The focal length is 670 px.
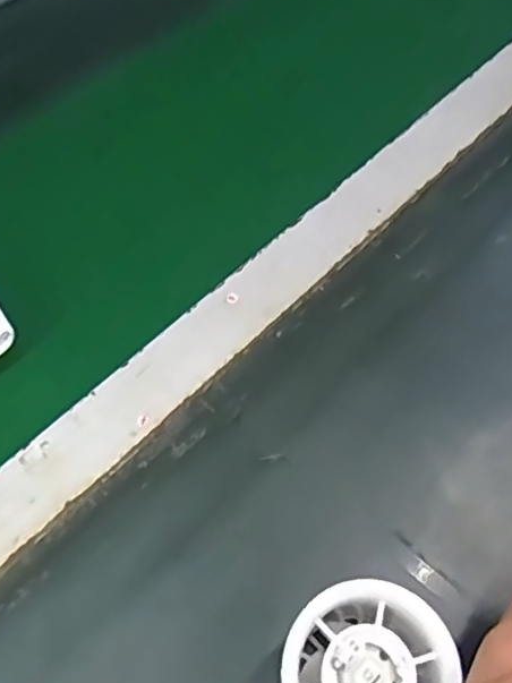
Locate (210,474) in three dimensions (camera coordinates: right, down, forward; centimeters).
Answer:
(-2.1, 6.0, 30.6)

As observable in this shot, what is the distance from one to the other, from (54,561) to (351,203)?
0.796ft

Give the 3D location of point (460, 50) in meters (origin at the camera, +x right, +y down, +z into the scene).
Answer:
(0.212, -0.302, 0.691)

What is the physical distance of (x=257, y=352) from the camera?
13.23 inches

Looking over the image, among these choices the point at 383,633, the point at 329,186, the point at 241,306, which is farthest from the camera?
the point at 329,186

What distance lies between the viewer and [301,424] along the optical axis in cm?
31.6

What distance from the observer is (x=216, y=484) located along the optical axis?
0.304 meters

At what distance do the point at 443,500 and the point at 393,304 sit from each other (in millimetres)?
106

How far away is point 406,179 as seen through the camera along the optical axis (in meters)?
0.395

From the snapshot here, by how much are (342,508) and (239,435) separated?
0.188 ft

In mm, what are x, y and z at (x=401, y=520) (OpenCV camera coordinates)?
(64, 79, 294)

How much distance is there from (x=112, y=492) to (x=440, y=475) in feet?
0.485

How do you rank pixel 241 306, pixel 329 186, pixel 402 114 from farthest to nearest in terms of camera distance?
pixel 329 186
pixel 402 114
pixel 241 306

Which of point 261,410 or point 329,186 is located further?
point 329,186

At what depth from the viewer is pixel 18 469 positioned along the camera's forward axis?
0.308 m

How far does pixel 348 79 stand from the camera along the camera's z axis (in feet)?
2.738

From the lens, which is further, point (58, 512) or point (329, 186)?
point (329, 186)

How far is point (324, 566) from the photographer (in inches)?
11.40

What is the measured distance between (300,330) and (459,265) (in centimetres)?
9.7

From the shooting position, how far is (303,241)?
0.372 meters

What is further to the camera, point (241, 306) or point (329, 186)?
point (329, 186)

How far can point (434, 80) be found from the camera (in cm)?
74.6

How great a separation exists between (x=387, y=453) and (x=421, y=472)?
0.057ft
